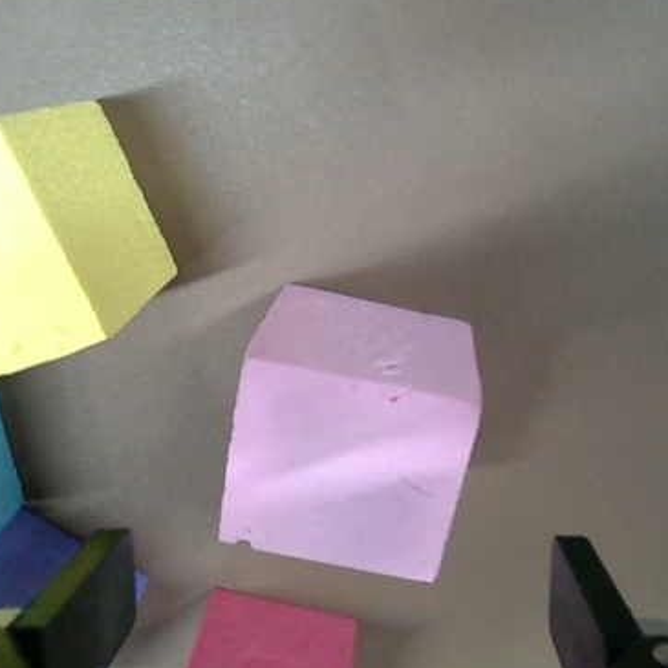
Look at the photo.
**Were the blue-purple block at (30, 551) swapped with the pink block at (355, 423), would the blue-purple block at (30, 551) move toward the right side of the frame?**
yes

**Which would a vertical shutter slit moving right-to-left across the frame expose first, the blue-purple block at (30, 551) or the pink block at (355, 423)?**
the pink block

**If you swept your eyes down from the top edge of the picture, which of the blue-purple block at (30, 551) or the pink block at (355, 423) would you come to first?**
the pink block

